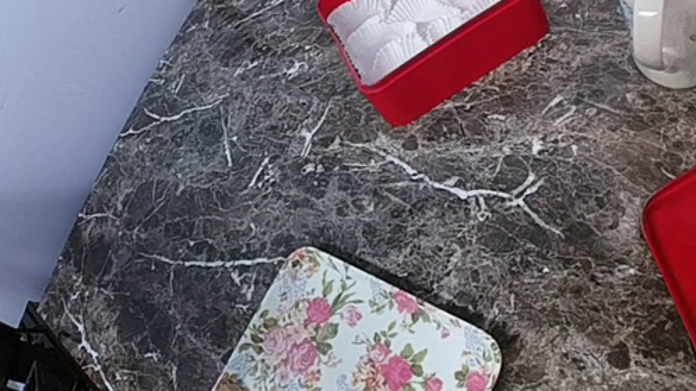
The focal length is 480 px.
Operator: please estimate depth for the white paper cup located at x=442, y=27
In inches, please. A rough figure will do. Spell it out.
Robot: Sixteen inches.
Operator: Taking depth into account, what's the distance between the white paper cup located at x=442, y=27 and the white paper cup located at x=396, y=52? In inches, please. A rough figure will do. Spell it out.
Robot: Two inches.
